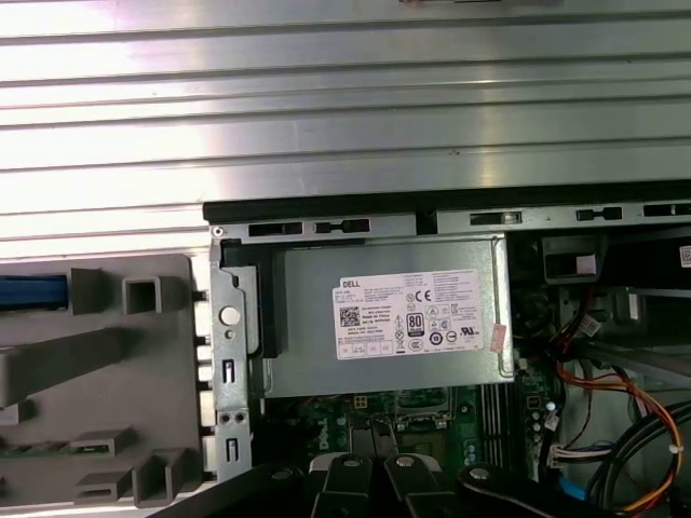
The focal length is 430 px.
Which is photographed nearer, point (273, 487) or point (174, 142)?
point (273, 487)

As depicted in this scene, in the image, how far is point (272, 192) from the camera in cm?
38.2

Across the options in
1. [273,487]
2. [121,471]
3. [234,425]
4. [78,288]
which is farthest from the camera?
[121,471]

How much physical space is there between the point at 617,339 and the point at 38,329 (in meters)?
0.503

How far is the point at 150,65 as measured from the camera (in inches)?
15.05

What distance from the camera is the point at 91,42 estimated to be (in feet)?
1.253

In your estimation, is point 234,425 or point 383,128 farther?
point 383,128

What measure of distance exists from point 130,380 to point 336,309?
0.811 ft

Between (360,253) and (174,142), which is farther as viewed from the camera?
(174,142)

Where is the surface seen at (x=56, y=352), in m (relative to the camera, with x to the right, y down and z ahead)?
(-0.193, 0.059, 0.281)

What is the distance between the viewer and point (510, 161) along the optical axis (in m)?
0.387

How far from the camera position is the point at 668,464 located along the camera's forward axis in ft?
1.264

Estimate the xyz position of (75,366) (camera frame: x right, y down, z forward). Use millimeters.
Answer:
(-194, 74, 304)

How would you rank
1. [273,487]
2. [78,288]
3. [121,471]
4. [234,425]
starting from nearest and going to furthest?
[273,487]
[234,425]
[78,288]
[121,471]

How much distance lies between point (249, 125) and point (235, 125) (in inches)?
0.50

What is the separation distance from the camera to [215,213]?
209mm

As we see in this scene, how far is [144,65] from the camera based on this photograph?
15.04 inches

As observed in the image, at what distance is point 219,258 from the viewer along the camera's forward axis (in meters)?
0.209

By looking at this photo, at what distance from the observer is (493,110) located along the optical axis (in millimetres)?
389

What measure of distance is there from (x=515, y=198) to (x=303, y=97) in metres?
0.240

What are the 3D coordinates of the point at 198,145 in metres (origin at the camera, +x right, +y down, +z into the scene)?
(-0.132, -0.106, 0.381)

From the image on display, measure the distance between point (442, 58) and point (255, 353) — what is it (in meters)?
0.322

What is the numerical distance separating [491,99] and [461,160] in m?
0.063
